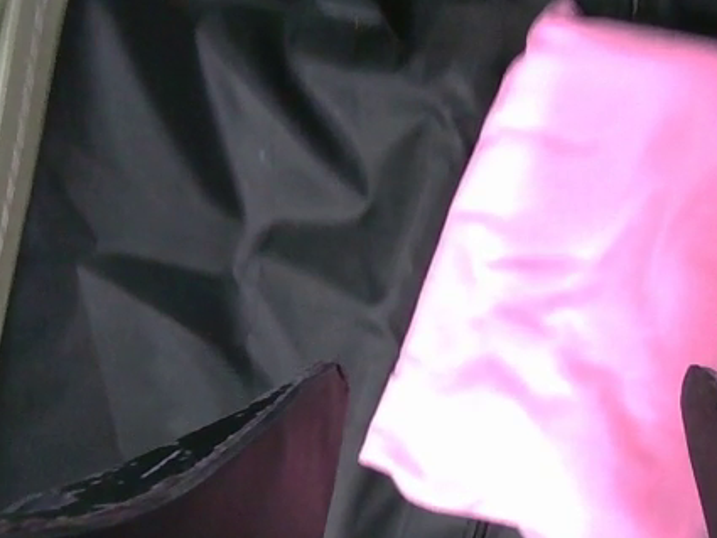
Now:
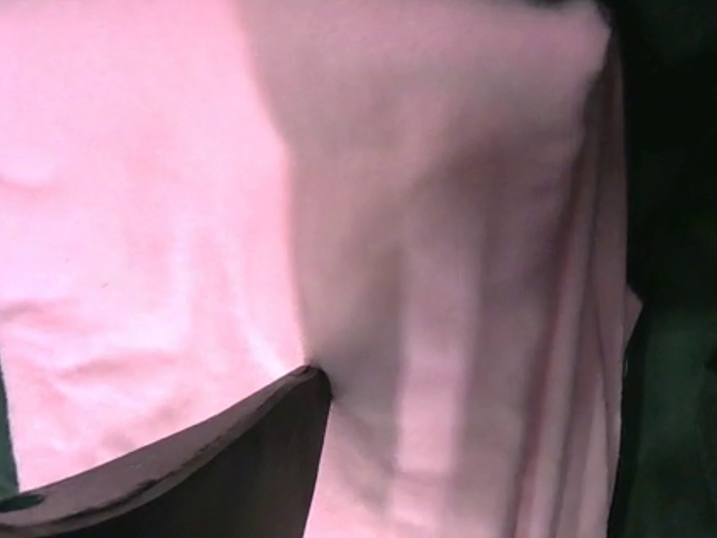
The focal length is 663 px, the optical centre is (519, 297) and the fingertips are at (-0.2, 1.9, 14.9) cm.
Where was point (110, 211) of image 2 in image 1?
[612, 169]
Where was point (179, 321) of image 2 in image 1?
[606, 242]
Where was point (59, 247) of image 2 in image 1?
[558, 182]
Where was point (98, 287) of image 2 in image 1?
[557, 212]
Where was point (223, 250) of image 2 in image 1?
[670, 205]
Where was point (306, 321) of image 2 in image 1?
[710, 251]
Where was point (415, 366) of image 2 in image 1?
out of view
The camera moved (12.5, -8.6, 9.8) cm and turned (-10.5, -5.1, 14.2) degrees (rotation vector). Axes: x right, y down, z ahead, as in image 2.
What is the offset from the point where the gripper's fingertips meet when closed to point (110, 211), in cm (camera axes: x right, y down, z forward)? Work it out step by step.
In image 1: (612, 169)
Lens distortion: small
With the camera's turn undone = (612, 169) rotated by (10.5, 5.1, -14.2) degrees = (627, 6)
Disparity in x = 627 − 110 = 517 px
Pixels from centre = 627 − 519 = 108 px
Depth = (focal length × move right − pixels from centre × move ahead) ÷ disparity = (663 × 12.5 − 108 × 9.8) ÷ 517 = (8287.5 − 1058.4) ÷ 517 = 7229.1 ÷ 517 = 14.0 cm
Right of the camera = (x − centre x) × depth ÷ focal length = (110 − 519) × 14.0 ÷ 663 = -8.6 cm
Down from the camera = (y − centre y) × depth ÷ focal length = (211 − 297) × 14.0 ÷ 663 = -1.8 cm
Offset = (right, down, depth) − fingertips = (-8.6, -1.8, 14.0) − (-0.2, 1.9, 14.9) = (-8.4, -3.7, -0.9) cm
If I closed now, would that point be between the fingertips? no
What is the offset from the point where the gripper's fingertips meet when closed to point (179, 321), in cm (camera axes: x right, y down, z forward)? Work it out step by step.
In image 1: (606, 242)
Lens distortion: small
With the camera's turn undone = (606, 242) rotated by (10.5, 5.1, -14.2) degrees = (638, 87)
Disparity in x = 638 − 179 = 459 px
Pixels from centre = 638 − 519 = 119 px
Depth = (focal length × move right − pixels from centre × move ahead) ÷ disparity = (663 × 12.5 − 119 × 9.8) ÷ 459 = (8287.5 − 1166.2) ÷ 459 = 7121.3 ÷ 459 = 15.5 cm
Right of the camera = (x − centre x) × depth ÷ focal length = (179 − 519) × 15.5 ÷ 663 = -7.9 cm
Down from the camera = (y − centre y) × depth ÷ focal length = (321 − 297) × 15.5 ÷ 663 = 0.6 cm
Offset = (right, down, depth) − fingertips = (-7.9, 0.6, 15.5) − (-0.2, 1.9, 14.9) = (-7.7, -1.3, 0.6) cm
If I closed now, would that point be between the fingertips? no
